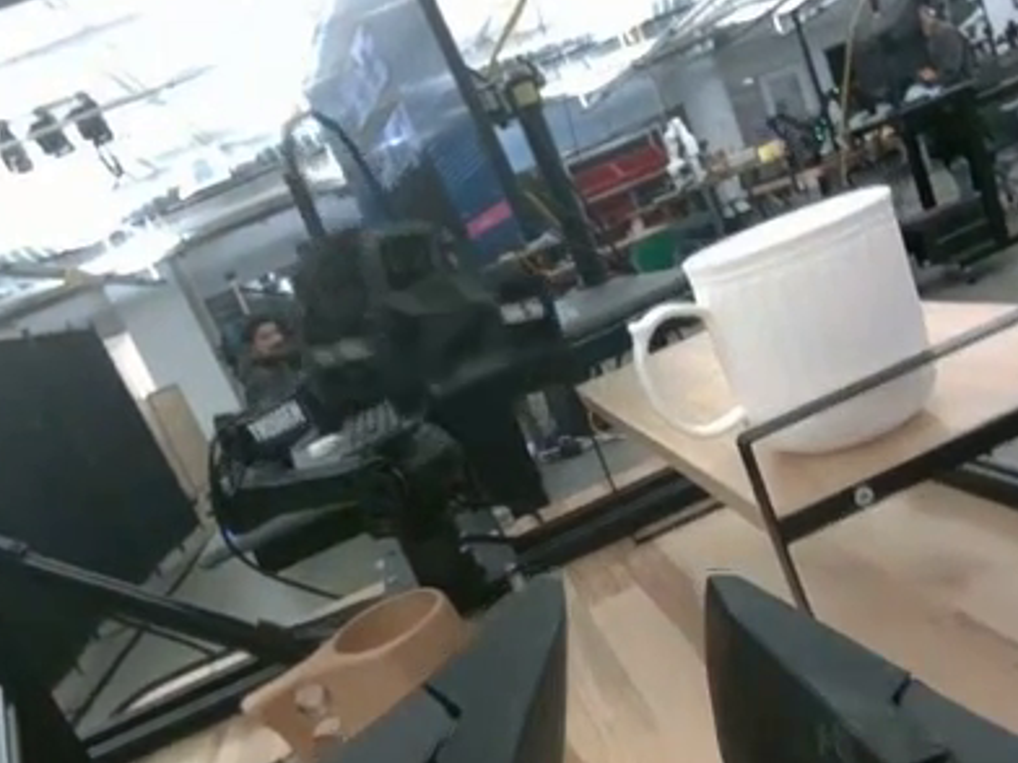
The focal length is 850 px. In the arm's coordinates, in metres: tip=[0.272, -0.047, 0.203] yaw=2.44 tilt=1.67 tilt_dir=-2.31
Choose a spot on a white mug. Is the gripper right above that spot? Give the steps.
White mug: at (806, 310)
Going straight down, the gripper lands: below the image
Offset right in the image ≈ 0.087 m
Offset up in the image ≈ 0.222 m
Image right, in the arm's axes = (cos(yaw), sin(yaw)) = (cos(2.44), sin(2.44)) = (-0.764, 0.645)
Image up, in the arm's axes = (-sin(yaw), cos(yaw)) = (-0.645, -0.764)
Move = offset right · image right + offset up · image up = 0.087 · (-0.764, 0.645) + 0.222 · (-0.645, -0.764) = (-0.210, -0.113) m
New position = tip + move = (0.272, -0.047) + (-0.210, -0.113) = (0.062, -0.160) m
Distance to move = √((-0.210)² + (-0.113)²) = 0.238 m
Lined up (within 0.02 m)? 0.238 ≥ 0.02, so no
